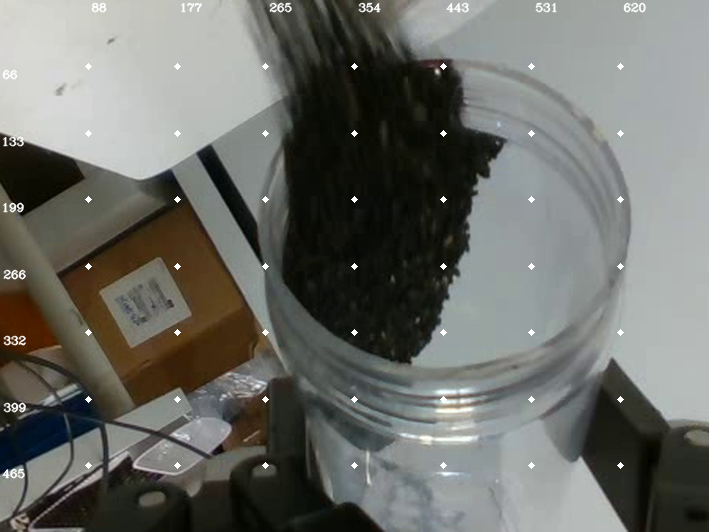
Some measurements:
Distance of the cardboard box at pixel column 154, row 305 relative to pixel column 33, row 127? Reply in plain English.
The estimated distance from the cardboard box at pixel column 154, row 305 to pixel column 33, row 127 is 0.803 meters.

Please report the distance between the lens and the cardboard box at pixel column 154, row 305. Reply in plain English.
From the look of it, the cardboard box at pixel column 154, row 305 is 1.340 meters from the camera.

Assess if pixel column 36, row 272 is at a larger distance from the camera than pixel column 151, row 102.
yes

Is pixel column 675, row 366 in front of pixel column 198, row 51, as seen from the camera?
no

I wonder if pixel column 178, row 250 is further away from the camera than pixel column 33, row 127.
yes

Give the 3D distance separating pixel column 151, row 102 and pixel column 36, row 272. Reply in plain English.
The actual distance between pixel column 151, row 102 and pixel column 36, row 272 is close to 0.563 meters.

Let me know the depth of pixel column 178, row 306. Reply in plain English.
The distance from the camera to pixel column 178, row 306 comes out to 1.336 meters.

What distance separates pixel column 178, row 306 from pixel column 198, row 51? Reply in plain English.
Going straight from pixel column 178, row 306 to pixel column 198, row 51 covers 0.784 meters.

